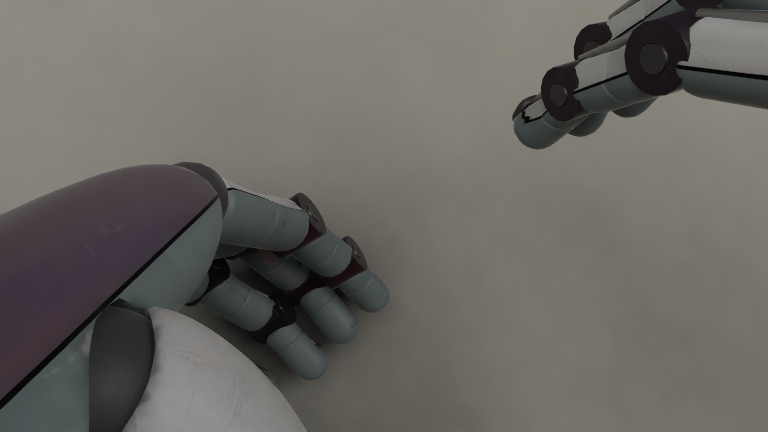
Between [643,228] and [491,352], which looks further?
[643,228]

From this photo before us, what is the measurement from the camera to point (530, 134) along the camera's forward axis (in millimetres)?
166

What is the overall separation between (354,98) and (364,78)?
1.2 cm

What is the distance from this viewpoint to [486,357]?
251 mm

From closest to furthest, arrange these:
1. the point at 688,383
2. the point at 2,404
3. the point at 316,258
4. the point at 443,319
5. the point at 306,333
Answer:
the point at 2,404, the point at 316,258, the point at 306,333, the point at 443,319, the point at 688,383

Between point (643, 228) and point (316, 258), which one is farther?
point (643, 228)

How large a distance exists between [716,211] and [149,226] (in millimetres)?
318

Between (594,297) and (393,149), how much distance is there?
12.0cm

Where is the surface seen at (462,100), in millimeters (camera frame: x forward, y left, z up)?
(279, -38, 55)

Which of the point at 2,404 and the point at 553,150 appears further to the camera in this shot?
the point at 553,150

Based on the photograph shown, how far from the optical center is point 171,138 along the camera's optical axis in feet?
0.740

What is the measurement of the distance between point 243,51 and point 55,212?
17.3 centimetres

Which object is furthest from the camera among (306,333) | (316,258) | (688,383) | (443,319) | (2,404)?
(688,383)

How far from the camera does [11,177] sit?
203 millimetres

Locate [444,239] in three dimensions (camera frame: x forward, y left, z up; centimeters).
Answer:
(25.8, -2.7, -1.0)

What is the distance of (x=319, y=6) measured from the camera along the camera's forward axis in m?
0.263

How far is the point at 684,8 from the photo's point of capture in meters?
0.133

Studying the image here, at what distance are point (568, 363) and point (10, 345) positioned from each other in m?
0.243

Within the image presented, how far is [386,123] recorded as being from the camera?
0.261m

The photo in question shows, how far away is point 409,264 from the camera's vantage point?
24.9cm

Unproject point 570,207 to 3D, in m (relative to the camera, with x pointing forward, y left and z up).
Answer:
(0.287, -0.092, 0.004)

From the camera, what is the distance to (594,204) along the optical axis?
29.3 centimetres
